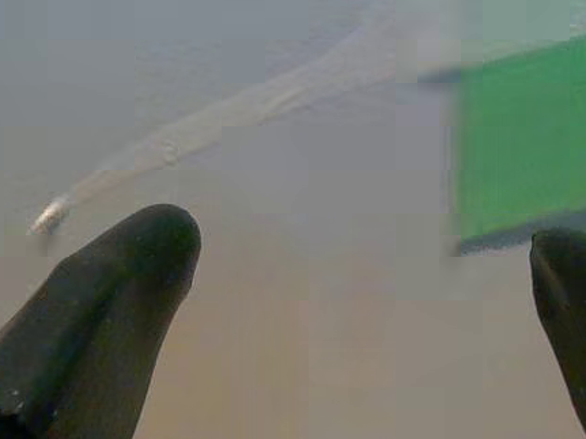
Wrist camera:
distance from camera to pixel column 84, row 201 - 24 cm
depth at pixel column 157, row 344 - 9 cm
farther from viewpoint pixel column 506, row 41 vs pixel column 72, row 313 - Pixel column 506, row 41
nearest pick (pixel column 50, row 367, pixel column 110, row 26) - Pixel column 50, row 367
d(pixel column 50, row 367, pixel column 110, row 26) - 17 cm
